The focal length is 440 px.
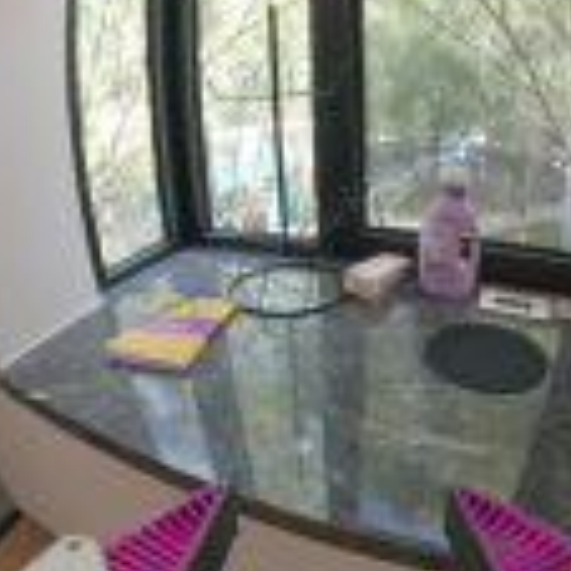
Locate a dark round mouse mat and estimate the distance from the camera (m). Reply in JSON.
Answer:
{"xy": [487, 356], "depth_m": 0.676}

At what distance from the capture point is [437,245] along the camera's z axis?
2.822 feet

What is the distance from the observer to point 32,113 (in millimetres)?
734

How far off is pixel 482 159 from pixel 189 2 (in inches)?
34.33

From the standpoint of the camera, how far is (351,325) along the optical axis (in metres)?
0.81

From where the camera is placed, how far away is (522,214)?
892 millimetres

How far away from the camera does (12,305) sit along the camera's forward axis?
774mm

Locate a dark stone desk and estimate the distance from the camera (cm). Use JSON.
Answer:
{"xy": [330, 432], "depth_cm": 55.5}

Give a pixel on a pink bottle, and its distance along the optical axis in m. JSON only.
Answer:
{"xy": [452, 245], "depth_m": 0.847}

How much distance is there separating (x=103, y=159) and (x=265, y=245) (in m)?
0.50

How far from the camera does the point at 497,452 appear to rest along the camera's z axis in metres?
0.48

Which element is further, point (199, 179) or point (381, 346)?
point (199, 179)

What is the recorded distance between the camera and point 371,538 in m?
0.40

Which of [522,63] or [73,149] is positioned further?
[73,149]

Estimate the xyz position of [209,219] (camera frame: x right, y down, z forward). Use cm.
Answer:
(-22.8, -19.7, 129.8)

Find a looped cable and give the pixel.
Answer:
(280,285)

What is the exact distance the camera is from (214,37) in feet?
3.46

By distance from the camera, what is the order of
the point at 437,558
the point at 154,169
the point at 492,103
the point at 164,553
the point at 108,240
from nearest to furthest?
1. the point at 164,553
2. the point at 437,558
3. the point at 492,103
4. the point at 108,240
5. the point at 154,169

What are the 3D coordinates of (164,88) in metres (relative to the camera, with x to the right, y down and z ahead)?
(-0.349, -0.552, 1.117)

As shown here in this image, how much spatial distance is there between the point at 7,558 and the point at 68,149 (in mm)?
1506

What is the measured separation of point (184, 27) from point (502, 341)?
110.2cm
